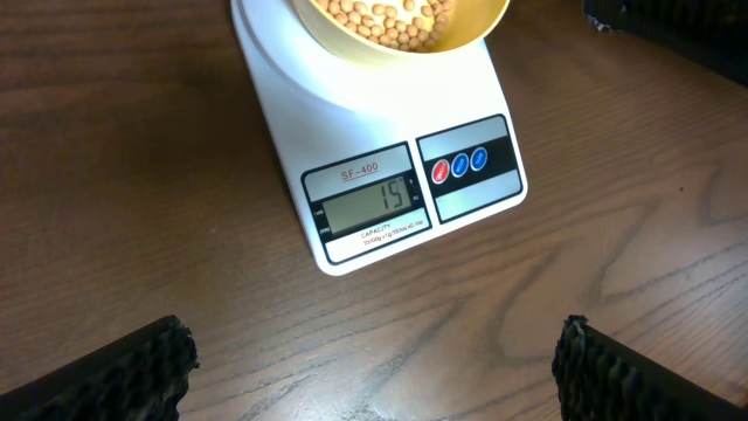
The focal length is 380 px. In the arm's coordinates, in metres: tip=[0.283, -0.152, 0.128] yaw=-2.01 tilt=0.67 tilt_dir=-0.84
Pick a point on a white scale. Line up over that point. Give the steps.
White scale: pixel (282, 107)
Spot straight below the gripper: (307, 300)
Gap right in the image ≈ -0.021 m
Gap up in the image ≈ 0.106 m
Image right, in the arm's axes = (cos(yaw), sin(yaw)) = (cos(-2.01), sin(-2.01)) = (-0.425, -0.905)
Image up, in the arm's axes = (-sin(yaw), cos(yaw)) = (0.905, -0.425)
Move = gap right * image right + gap up * image up = -0.021 * (-0.425, -0.905) + 0.106 * (0.905, -0.425) = (0.105, -0.026) m
Goal = tip + move = (0.283, -0.152) + (0.105, -0.026) = (0.388, -0.178) m
Length of the move = sqrt(0.105^2 + (-0.026)^2) = 0.108 m
Lined up already (within 0.02 m)? 0.108 >= 0.02, so no
